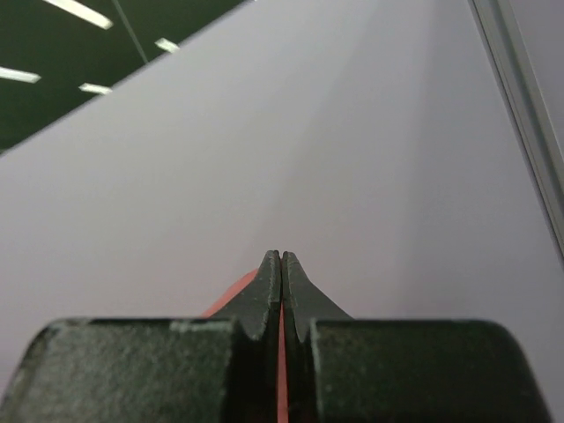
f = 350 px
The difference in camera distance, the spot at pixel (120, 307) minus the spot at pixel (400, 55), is 0.160 metres.
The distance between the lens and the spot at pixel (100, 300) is 0.623 metres.
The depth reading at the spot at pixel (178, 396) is 0.030 metres.
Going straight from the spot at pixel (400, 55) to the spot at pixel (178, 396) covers 0.513 metres.
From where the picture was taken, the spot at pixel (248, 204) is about 0.539 metres away.
